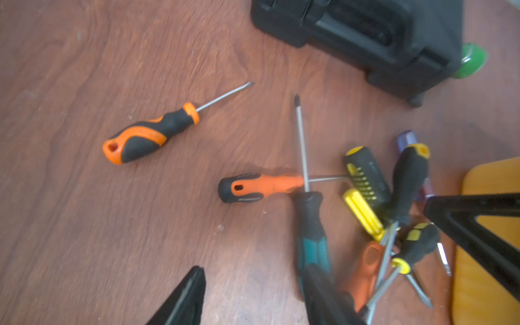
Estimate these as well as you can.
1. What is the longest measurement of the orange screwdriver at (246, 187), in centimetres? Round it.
9 centimeters
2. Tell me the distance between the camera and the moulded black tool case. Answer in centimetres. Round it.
20 centimeters
